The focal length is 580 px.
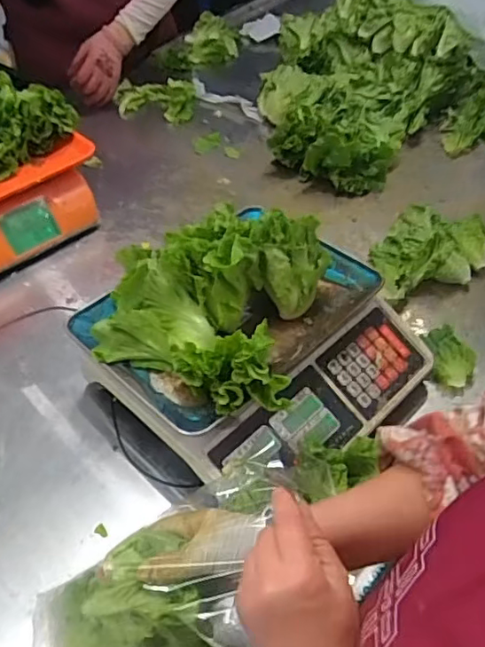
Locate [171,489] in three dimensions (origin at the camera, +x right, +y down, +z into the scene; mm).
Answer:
(-80, 186, 646)

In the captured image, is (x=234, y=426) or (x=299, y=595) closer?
(x=299, y=595)

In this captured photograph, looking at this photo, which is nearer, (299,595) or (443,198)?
(299,595)

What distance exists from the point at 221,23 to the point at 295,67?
1.273ft

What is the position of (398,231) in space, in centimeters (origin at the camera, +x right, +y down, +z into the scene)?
(23.2, -13.7, 86.7)

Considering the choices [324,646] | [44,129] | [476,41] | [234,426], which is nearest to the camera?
[324,646]

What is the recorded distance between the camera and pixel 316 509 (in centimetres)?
44.4

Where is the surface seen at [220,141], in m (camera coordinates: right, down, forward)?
(-0.043, -0.353, 1.143)

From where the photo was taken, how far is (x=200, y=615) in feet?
1.358

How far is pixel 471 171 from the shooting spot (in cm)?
104.2

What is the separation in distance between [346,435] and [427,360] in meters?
0.152

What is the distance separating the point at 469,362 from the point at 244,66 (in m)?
0.935

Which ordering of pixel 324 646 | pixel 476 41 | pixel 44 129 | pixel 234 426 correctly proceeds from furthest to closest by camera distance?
pixel 476 41 → pixel 44 129 → pixel 234 426 → pixel 324 646

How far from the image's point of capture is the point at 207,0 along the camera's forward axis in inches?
99.86

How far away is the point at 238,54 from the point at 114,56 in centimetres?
32.0

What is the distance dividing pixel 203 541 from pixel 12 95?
759mm

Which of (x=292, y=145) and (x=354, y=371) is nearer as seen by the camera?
(x=354, y=371)

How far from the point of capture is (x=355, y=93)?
111.4cm

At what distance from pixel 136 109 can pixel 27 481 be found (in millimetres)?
856

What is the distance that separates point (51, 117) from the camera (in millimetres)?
906

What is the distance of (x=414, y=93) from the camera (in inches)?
43.29

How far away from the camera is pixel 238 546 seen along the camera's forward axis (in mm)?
418

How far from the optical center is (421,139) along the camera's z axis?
1.079 meters
